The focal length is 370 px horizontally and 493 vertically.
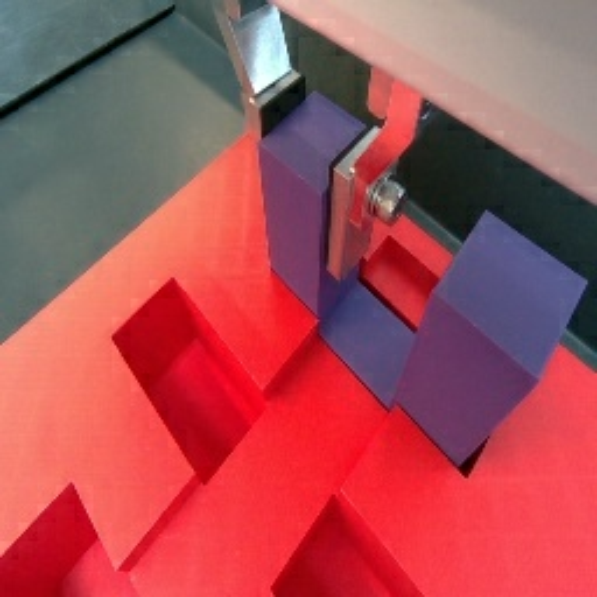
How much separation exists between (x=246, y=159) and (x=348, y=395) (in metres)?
0.112

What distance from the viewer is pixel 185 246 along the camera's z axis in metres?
0.178

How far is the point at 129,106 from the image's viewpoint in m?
0.307

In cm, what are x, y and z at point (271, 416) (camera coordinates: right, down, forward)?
(-0.8, 3.7, 15.1)

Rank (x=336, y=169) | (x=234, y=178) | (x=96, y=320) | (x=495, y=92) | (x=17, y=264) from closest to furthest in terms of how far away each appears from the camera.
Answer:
(x=495, y=92) < (x=336, y=169) < (x=96, y=320) < (x=234, y=178) < (x=17, y=264)

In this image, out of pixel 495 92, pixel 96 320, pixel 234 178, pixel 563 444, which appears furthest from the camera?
pixel 234 178

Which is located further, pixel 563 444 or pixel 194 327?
pixel 194 327

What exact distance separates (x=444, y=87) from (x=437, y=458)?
101 millimetres

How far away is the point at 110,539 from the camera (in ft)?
0.410

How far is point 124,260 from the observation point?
0.574 feet

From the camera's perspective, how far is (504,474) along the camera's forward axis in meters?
0.130

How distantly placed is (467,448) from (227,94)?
278 millimetres

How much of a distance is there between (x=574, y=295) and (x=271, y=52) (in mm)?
110

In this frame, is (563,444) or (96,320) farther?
(96,320)

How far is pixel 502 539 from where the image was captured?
0.122m

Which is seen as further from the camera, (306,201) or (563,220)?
(563,220)

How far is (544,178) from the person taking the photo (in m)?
0.196

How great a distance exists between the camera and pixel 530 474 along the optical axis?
13.0cm

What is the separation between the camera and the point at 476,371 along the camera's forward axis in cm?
10.4

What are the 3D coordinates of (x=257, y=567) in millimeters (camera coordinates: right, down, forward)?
(-12, 72, 128)

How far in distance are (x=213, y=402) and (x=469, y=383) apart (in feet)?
0.426

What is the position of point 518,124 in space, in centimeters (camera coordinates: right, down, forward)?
(4.0, -2.3, 6.3)

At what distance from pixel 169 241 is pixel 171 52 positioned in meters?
0.226
